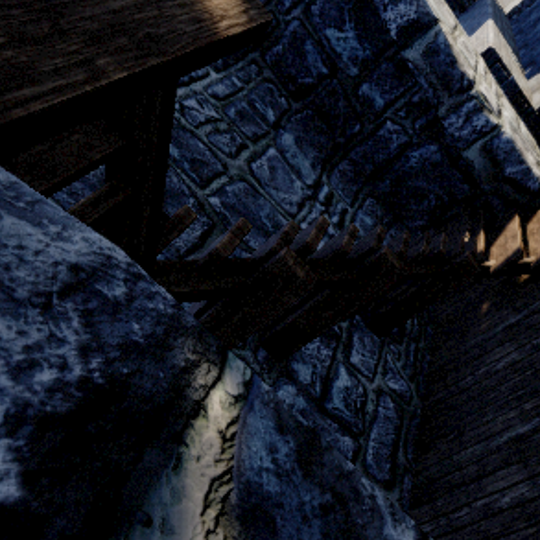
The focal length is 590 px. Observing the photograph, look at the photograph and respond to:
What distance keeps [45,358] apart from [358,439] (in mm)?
3514

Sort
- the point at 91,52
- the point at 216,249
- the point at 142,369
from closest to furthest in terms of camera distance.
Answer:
1. the point at 142,369
2. the point at 91,52
3. the point at 216,249

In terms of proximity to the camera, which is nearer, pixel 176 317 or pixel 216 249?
pixel 176 317

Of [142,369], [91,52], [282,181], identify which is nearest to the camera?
[142,369]

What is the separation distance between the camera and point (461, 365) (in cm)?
510

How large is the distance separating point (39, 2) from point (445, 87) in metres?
5.63

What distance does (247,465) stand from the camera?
103 centimetres

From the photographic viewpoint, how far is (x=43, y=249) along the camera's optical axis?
103 centimetres

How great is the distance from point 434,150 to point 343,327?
2804mm

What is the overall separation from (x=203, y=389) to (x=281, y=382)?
2877 millimetres

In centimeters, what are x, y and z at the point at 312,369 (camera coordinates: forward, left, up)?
(422, -32, -73)

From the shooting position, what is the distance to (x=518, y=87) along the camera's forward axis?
795 centimetres

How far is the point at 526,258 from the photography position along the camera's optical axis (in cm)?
542

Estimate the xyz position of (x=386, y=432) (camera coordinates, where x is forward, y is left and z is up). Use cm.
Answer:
(440, -91, -127)

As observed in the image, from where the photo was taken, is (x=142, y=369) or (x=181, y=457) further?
(x=142, y=369)

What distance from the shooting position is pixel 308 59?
22.0ft

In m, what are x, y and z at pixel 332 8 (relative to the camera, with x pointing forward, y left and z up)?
(6.44, -0.69, 2.52)

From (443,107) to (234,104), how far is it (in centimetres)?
211

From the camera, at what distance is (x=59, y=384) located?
0.89 m

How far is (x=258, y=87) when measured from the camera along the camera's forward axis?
640 centimetres

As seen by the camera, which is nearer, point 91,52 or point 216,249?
point 91,52

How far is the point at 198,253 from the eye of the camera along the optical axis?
410 cm

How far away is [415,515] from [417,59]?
14.4 ft
